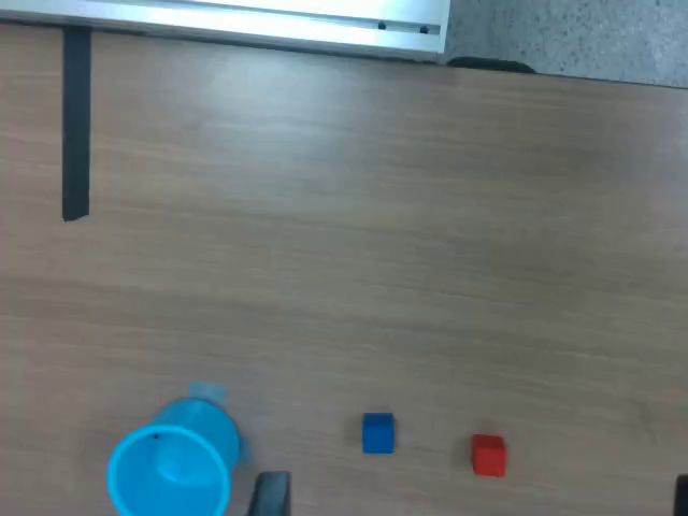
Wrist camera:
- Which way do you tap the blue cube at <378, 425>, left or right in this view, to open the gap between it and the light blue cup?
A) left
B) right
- B) right
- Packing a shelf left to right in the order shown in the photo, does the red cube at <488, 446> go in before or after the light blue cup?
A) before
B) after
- B) after
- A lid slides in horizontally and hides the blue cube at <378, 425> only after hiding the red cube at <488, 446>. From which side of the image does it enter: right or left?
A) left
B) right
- B) right
